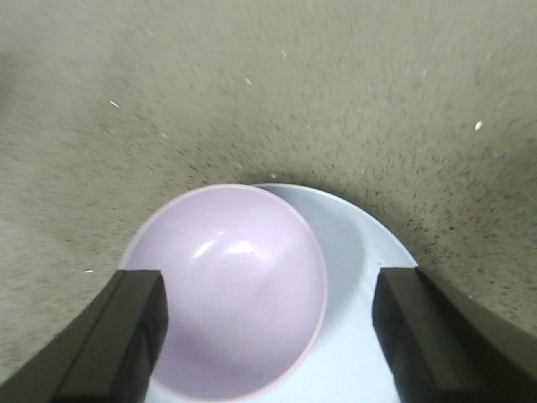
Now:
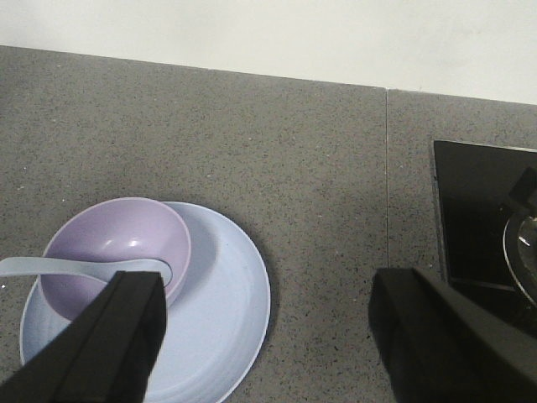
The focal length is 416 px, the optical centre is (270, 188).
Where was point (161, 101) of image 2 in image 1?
[289, 3]
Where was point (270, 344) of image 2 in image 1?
out of view
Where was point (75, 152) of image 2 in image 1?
[173, 83]
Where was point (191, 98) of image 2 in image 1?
out of view
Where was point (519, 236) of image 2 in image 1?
out of view
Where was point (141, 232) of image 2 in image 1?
[254, 230]
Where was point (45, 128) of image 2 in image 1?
[138, 45]
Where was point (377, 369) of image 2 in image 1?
out of view
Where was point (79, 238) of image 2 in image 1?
[171, 234]
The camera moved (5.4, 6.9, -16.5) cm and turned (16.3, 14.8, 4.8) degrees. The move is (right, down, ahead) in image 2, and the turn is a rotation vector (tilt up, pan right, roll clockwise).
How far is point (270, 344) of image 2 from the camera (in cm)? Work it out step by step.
In image 1: out of view, so can't triangulate
Depth ≈ 38.1 cm
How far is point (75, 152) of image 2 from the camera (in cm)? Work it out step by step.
In image 1: (173, 83)
Lens distortion: small
Corrected for the turn = (173, 83) rotated by (-16.3, -14.8, -4.8) degrees = (50, 213)
Shift in y = 213 − 152 = 61 px
Pixels from centre = 213 − 188 = 25 px
Depth = (focal length × move down − pixels from centre × move ahead) / shift = (416 × 6.9 − 25 × (-16.5)) / 61 = (2870.4 − (-412.5)) / 61 = 3282.9 / 61 = 53.8 cm
